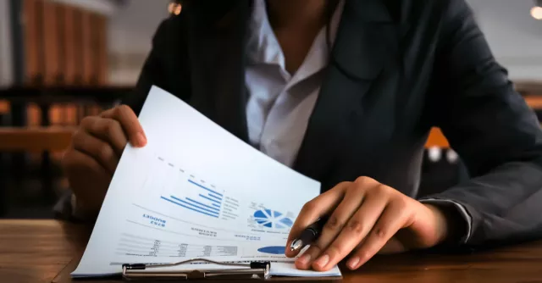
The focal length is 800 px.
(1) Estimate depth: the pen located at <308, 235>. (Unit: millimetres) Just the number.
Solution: 608
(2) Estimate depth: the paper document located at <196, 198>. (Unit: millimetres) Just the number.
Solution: 697
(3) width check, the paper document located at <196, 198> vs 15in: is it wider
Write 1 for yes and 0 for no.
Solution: 0
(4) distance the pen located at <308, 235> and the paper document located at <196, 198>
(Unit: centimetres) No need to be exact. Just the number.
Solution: 13
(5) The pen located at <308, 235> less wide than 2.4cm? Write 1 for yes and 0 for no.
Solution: 1
